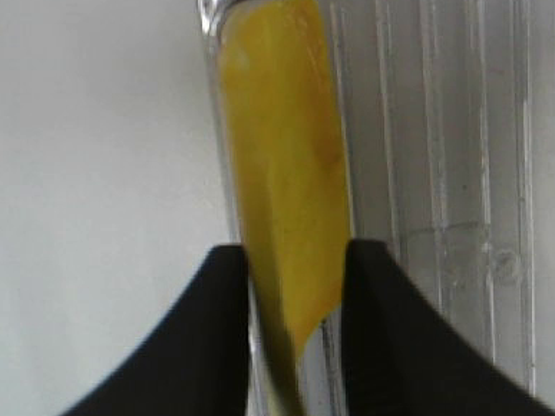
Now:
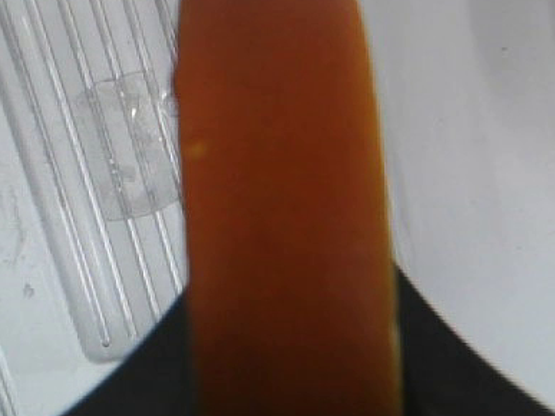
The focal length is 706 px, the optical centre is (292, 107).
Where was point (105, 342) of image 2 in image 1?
out of view
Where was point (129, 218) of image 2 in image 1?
hidden
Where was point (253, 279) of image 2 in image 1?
moved
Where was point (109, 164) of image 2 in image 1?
hidden
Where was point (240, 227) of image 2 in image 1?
moved
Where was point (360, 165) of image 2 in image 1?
moved
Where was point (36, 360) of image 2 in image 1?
out of view
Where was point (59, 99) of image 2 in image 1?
hidden
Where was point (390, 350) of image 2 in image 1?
on the gripper
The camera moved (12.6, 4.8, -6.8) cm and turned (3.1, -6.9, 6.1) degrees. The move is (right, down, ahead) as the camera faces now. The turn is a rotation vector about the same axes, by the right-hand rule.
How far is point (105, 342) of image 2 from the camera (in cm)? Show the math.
In image 1: out of view, so can't triangulate
Depth ≈ 27.1 cm
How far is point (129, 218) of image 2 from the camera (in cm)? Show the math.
In image 1: hidden, so can't triangulate
Depth ≈ 25.9 cm
